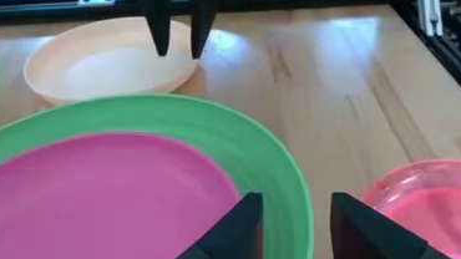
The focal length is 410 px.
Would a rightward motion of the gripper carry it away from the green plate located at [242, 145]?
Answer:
yes
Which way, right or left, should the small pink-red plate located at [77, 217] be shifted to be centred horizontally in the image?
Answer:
right
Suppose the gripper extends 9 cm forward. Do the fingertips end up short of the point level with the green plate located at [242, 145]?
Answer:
yes
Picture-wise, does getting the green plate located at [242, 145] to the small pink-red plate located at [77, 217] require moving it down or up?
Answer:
down
